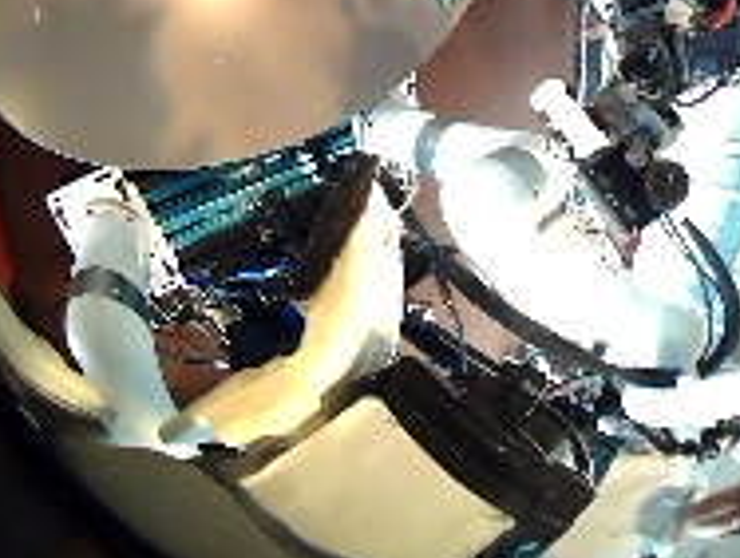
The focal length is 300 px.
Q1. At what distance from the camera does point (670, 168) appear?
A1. 12.4 centimetres

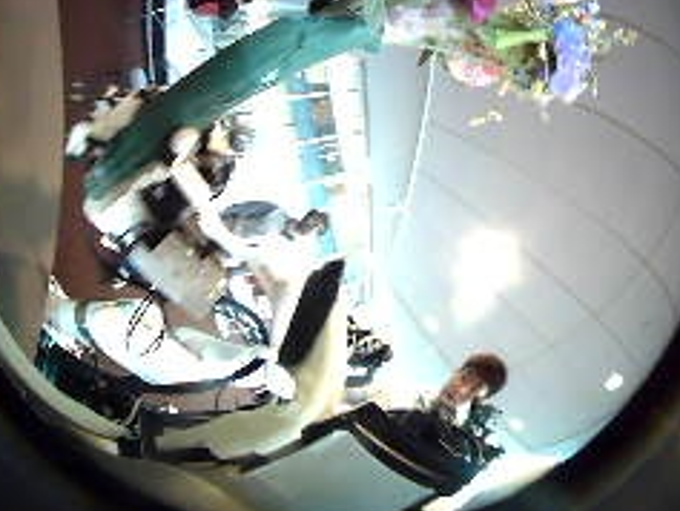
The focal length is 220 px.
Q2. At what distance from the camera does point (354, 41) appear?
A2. 7.5 centimetres

